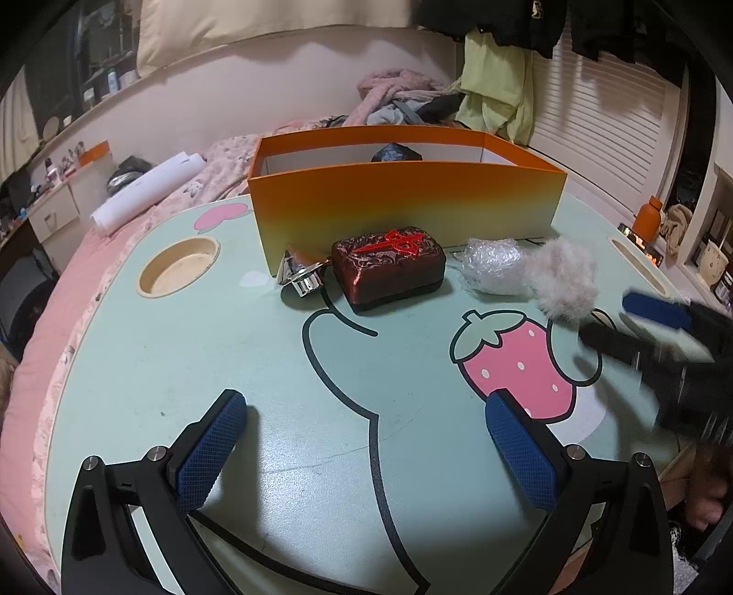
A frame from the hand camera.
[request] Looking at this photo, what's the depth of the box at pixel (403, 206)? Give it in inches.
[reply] 6.2 in
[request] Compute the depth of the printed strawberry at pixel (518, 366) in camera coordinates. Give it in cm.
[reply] 12.7 cm
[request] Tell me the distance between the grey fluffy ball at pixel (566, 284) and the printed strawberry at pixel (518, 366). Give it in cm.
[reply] 5.7 cm
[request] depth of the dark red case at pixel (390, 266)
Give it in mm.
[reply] 142 mm
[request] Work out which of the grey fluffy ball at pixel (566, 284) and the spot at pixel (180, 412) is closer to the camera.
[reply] The spot at pixel (180, 412)
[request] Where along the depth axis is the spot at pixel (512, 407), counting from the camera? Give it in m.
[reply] 0.089 m
